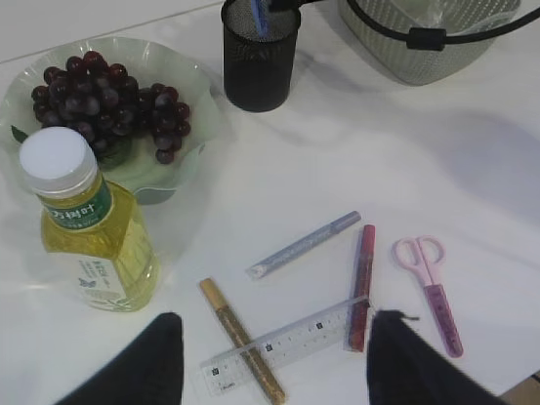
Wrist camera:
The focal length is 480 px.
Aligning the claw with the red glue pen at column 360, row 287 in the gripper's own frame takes 8.5 centimetres to the right and 15.5 centimetres down.
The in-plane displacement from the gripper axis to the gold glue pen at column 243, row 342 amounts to 2.5 centimetres to the left and 18.6 centimetres down.
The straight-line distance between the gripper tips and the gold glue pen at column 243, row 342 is 32.1 centimetres.
